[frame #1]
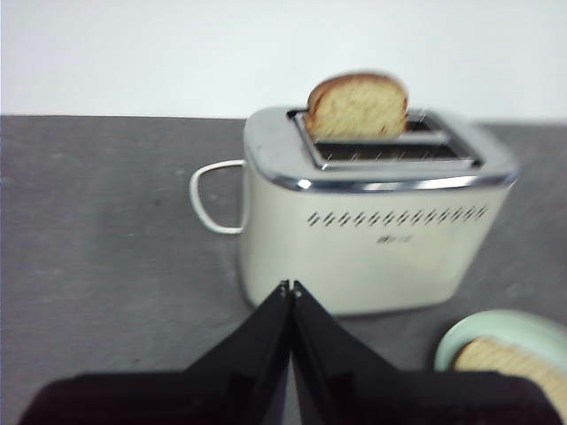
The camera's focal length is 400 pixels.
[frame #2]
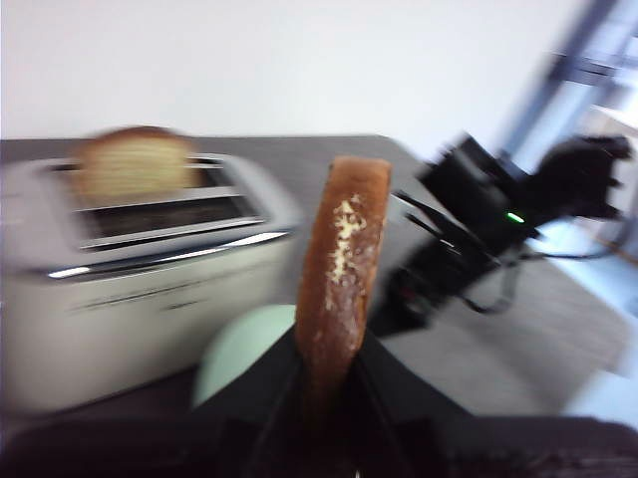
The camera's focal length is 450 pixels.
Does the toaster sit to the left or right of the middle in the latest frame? left
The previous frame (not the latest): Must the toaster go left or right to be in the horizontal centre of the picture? left
